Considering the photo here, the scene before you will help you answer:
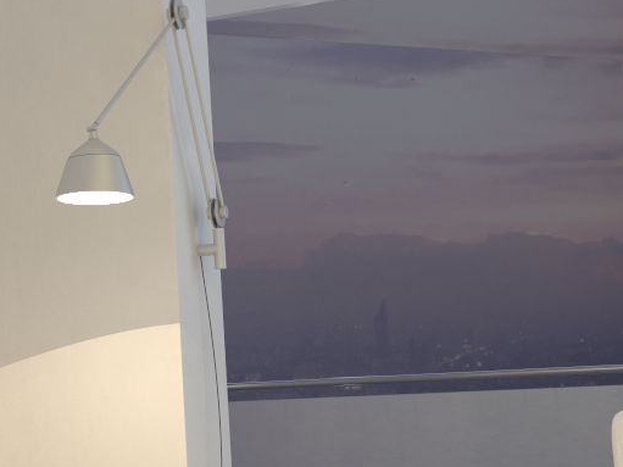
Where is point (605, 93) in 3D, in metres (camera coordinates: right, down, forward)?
(3.08, -1.48, 11.83)

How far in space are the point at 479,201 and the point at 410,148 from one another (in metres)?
0.91

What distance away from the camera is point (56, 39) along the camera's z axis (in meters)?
2.77

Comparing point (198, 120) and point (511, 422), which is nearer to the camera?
point (198, 120)

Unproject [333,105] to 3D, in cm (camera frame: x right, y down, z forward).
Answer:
(20, -121, 1032)

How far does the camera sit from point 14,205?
275 cm

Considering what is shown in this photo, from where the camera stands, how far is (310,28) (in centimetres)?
1081

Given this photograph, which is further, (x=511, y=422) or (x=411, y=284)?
(x=411, y=284)

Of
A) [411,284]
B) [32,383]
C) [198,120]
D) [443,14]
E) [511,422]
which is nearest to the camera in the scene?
[32,383]

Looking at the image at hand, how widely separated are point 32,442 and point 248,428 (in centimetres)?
375

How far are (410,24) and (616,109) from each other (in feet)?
7.87

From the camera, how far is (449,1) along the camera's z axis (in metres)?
11.6

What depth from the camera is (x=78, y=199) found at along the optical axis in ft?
6.90

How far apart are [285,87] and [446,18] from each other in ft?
7.79

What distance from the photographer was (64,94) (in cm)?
275

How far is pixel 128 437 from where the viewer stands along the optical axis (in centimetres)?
262

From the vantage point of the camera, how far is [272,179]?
9919mm

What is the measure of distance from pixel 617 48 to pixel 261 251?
5265 millimetres

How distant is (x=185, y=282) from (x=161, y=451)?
42 cm

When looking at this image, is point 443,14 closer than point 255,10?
No

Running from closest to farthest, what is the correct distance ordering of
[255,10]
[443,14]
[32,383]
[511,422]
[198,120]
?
[32,383]
[198,120]
[255,10]
[511,422]
[443,14]

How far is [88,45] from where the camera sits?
275 cm

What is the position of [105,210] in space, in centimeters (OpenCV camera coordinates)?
(-52, -6, 269)
